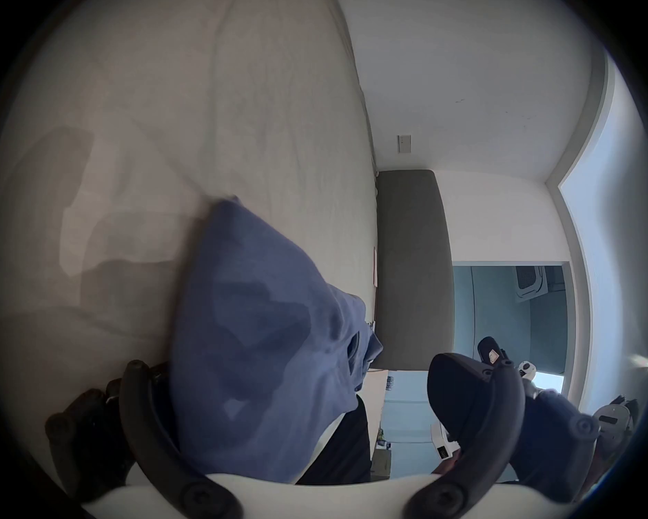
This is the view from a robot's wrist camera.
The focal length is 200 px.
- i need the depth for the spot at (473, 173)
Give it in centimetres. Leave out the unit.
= 130.2
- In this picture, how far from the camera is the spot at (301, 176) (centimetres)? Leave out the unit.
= 18.9
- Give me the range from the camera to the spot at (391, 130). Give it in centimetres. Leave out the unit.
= 116.0
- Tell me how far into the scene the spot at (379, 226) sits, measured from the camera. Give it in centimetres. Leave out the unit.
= 133.5
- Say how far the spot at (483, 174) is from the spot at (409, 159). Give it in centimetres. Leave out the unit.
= 73.7
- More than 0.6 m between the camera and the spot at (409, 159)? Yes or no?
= yes
